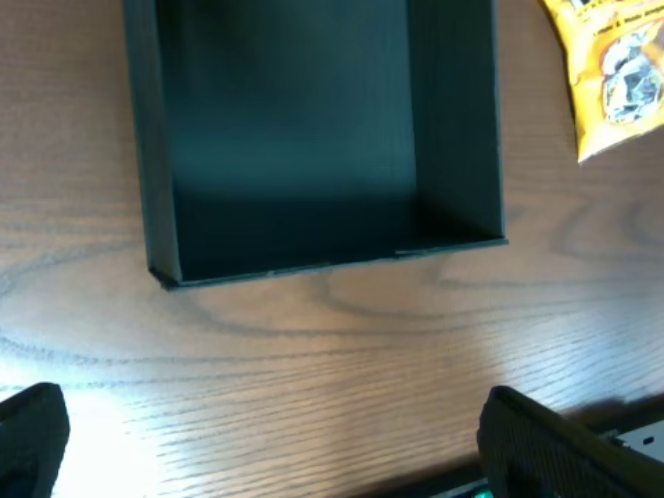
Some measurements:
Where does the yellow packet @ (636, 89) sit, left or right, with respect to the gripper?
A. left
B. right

B.

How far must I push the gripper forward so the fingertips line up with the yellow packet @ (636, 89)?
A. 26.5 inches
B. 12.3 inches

B.

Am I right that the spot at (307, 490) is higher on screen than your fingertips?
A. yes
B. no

B.

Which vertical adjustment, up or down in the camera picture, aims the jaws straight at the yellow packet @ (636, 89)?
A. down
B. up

B.

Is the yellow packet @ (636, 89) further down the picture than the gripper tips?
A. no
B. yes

A.

